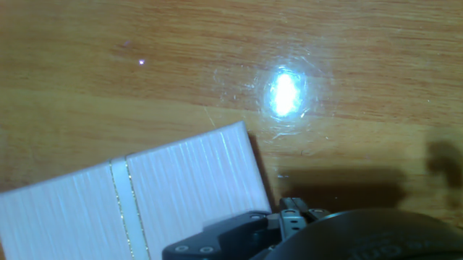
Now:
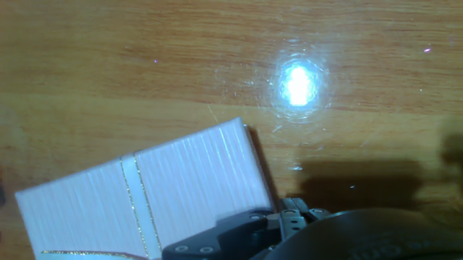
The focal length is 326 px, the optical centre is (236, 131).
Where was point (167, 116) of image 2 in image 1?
[160, 118]
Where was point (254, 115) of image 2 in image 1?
[253, 120]
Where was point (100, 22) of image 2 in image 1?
[92, 15]
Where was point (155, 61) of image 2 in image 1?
[149, 58]
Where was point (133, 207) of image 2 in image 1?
[122, 216]
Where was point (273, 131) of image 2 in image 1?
[273, 137]
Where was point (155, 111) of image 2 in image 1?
[148, 112]
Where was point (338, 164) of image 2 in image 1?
[340, 175]
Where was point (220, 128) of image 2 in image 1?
[221, 133]
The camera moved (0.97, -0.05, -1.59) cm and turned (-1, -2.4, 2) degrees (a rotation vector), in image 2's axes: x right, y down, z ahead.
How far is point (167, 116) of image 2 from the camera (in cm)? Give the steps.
In image 1: (160, 118)
Lens distortion: small
With the camera's turn undone = (160, 118) rotated by (1, 2.4, -2) degrees = (174, 115)
Disparity in x = 174 − 167 = 7 px, too small to triangulate
Estimated depth ≈ 29.6 cm
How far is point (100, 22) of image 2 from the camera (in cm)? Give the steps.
In image 1: (92, 15)
Lens distortion: small
With the camera's turn undone = (92, 15) rotated by (1, 2.4, -2) degrees = (103, 15)
Disparity in y = 15 − 22 = -7 px, too small to triangulate
Estimated depth ≈ 30.6 cm
